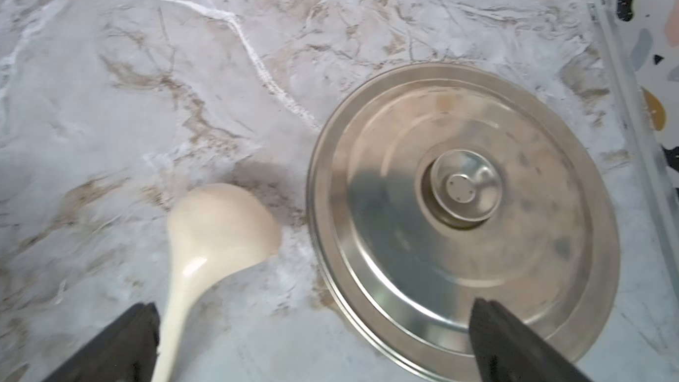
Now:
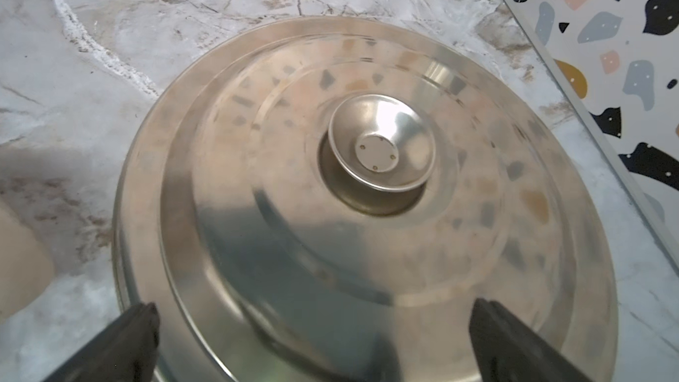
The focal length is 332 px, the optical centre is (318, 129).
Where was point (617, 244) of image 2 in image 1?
[627, 269]
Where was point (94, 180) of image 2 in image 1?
[292, 185]
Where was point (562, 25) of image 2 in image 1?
[657, 58]
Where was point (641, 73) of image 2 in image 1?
out of view
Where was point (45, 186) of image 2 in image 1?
[269, 187]
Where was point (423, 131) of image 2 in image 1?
[494, 183]
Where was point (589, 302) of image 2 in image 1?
[587, 303]
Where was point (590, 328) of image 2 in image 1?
[583, 317]
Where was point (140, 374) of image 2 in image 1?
on the gripper
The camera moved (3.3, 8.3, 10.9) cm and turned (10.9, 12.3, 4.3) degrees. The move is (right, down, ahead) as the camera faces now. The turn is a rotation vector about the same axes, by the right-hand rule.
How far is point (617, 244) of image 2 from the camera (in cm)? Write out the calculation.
Match in image 1: (627, 269)
Lens distortion: small, but non-square pixels can throw off triangulation
Depth by eye ≈ 18.5 cm
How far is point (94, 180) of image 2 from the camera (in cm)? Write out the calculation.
Match in image 1: (292, 185)
Lens distortion: small
Without the rotation = (292, 185) rotated by (-10.9, -12.3, -4.3) degrees = (222, 262)
Parallax in x = 222 - 94 = 128 px
Pixels from centre = 222 - 318 = -96 px
Depth = (focal length × move right - pixels from centre × move ahead) / parallax = (332 × 3.3 - (-96) × 10.9) / 128 = (1095.6 - (-1046.4)) / 128 = 2142 / 128 = 16.7 cm
